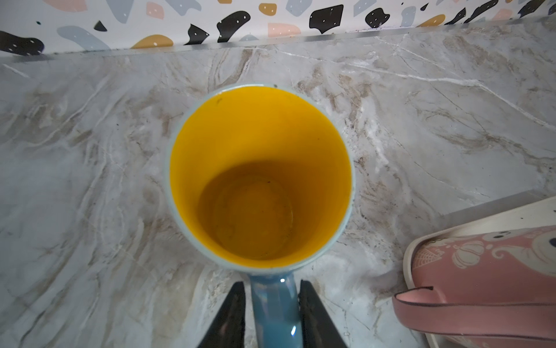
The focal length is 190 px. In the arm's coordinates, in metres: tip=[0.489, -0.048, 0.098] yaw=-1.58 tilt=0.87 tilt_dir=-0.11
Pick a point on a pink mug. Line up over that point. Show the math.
Pink mug: pixel (487, 293)
Going straight down, the gripper lands at: (272, 296)
Offset right in the image ≈ 0.149 m
Offset up in the image ≈ -0.004 m
Image right, in the arm's axes = (cos(yaw), sin(yaw)) = (cos(-1.58), sin(-1.58)) = (-0.009, -1.000)
Image up, in the arm's axes = (-sin(yaw), cos(yaw)) = (1.000, -0.009)
Move = offset right · image right + offset up · image up = 0.149 · (-0.009, -1.000) + (-0.004) · (1.000, -0.009) = (-0.005, -0.149) m
New position = tip + move = (0.489, -0.048) + (-0.005, -0.149) = (0.484, -0.197) m
Length of the move = √((-0.005)² + (-0.149)²) = 0.149 m
Lined up already (within 0.02 m)? 0.149 ≥ 0.02, so no
